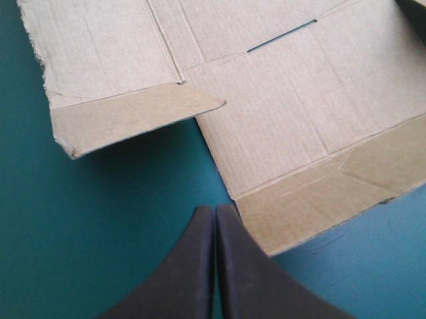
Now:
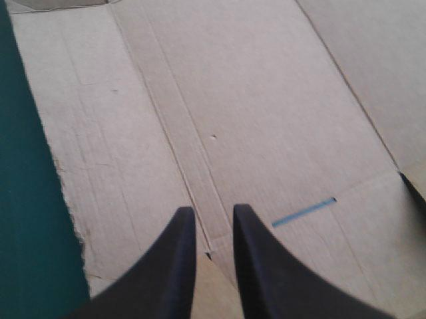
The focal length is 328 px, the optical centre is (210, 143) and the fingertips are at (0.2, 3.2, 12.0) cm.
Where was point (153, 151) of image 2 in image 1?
out of view
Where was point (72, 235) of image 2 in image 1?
[33, 57]
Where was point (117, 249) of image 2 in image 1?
[80, 71]
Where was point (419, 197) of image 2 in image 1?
[414, 6]
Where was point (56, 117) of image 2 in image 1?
out of view
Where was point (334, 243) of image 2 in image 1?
[313, 61]
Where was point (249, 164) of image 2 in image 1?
out of view
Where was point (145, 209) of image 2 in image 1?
[110, 38]
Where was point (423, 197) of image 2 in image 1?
[423, 4]
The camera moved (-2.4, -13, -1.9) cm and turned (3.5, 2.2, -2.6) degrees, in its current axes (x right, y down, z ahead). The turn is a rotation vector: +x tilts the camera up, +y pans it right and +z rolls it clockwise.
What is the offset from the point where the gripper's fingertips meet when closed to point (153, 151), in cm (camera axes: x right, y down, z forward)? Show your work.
Same point in image 1: out of view, so can't triangulate
Estimated depth ≈ 30.9 cm
Right of the camera = (x - centre x) * depth / focal length = (153 - 210) * 30.9 / 328 = -5.4 cm
Down from the camera = (y - centre y) * depth / focal length = (151 - 143) * 30.9 / 328 = 0.8 cm
From the fingertips = (right, down, depth) - fingertips = (-5.4, 0.8, 30.9) - (0.2, 3.2, 12.0) = (-5.6, -2.4, 18.9) cm
Between the fingers? no
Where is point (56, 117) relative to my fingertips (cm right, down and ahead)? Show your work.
Same point in image 1: out of view, so can't triangulate
Estimated depth ≈ 32.5 cm
Right of the camera ≈ -15.1 cm
Down from the camera ≈ -2.5 cm
From the fingertips = (right, down, depth) - fingertips = (-15.1, -2.5, 32.5) - (0.2, 3.2, 12.0) = (-15.3, -5.7, 20.5) cm
Between the fingers? no
